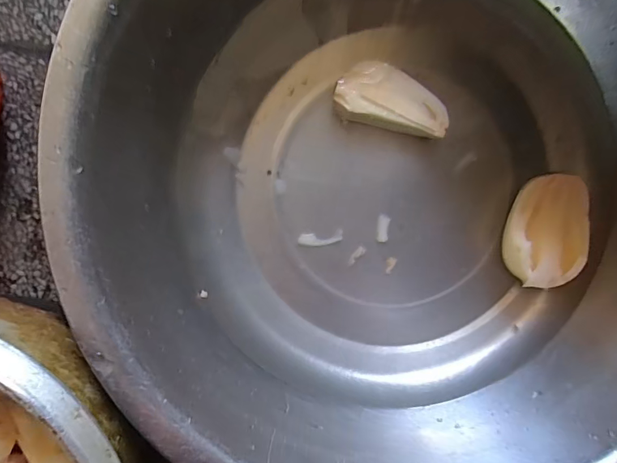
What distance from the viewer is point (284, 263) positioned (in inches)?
13.28

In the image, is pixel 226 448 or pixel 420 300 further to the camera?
pixel 420 300

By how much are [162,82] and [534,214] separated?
0.958 ft

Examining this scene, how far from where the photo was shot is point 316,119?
1.088ft

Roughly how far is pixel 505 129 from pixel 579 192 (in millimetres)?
76

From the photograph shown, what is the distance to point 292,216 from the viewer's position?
0.338 meters

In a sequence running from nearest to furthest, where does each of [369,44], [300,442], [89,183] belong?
[89,183], [300,442], [369,44]

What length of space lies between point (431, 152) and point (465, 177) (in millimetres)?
36

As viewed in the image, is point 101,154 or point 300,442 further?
point 300,442

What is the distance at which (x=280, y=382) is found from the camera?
1.061 feet

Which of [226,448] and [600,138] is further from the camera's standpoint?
[600,138]

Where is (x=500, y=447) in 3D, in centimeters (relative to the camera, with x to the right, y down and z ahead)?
(13.8, 15.5, 29.5)

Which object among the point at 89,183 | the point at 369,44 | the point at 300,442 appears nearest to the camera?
the point at 89,183

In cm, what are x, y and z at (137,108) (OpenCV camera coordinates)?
(-10.6, -7.6, 25.6)

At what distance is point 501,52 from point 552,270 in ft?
0.585

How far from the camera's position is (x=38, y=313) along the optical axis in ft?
0.877

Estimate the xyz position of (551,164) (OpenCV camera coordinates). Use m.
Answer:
(0.200, -0.055, 0.338)

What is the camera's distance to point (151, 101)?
26.5cm

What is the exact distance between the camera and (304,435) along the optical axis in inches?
11.45

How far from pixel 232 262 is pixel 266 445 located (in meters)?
0.134

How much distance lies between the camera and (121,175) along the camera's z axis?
0.835 ft

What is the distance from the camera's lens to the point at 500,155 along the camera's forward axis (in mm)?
341

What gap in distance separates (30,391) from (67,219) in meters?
0.087
